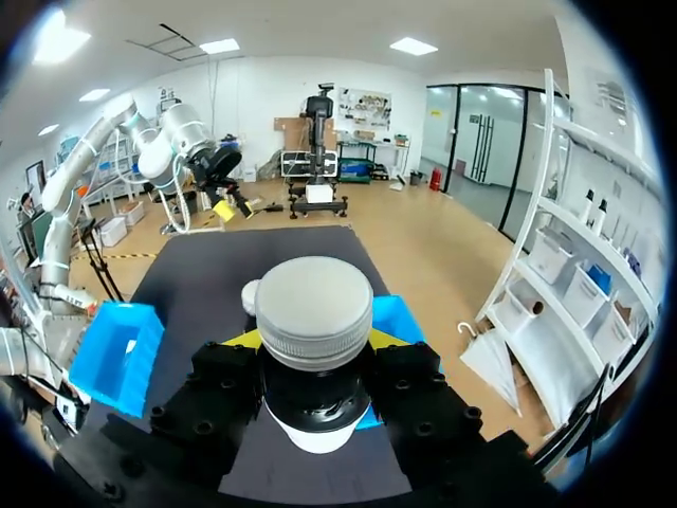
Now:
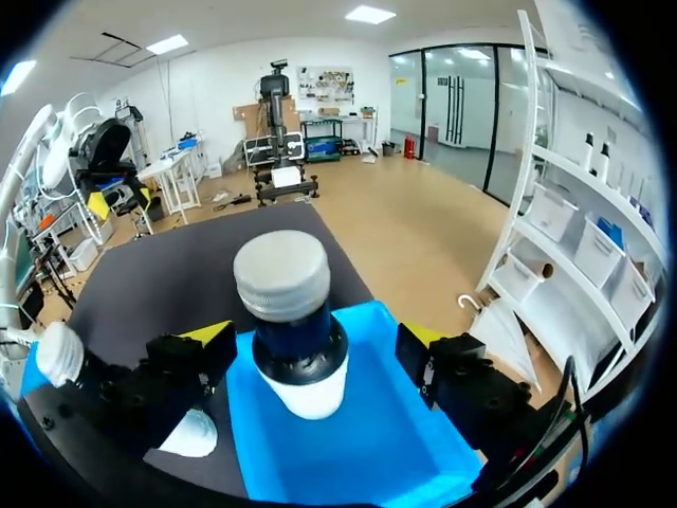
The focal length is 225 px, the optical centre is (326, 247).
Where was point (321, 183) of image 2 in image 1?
[350, 204]
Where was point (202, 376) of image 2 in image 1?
on the gripper
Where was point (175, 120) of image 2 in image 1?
[217, 119]
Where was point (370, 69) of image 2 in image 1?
[408, 97]
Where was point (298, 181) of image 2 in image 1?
[330, 199]
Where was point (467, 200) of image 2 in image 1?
[482, 237]
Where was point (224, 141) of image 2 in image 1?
[262, 148]
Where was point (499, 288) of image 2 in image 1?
[495, 319]
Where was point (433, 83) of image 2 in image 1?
[465, 119]
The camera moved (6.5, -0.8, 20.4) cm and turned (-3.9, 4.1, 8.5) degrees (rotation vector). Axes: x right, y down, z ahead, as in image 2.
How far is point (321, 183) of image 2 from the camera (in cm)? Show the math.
In image 1: (350, 204)
Lens distortion: small
Corrected for the turn = (350, 204) rotated by (3.9, -4.1, -8.5) degrees = (326, 186)
Parallax in x = 326 - 321 = 5 px, too small to triangulate
Estimated depth ≈ 285.7 cm
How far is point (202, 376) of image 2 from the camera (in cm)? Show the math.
In image 1: it moves with the camera, so can't triangulate
Estimated depth ≈ 6.3 cm
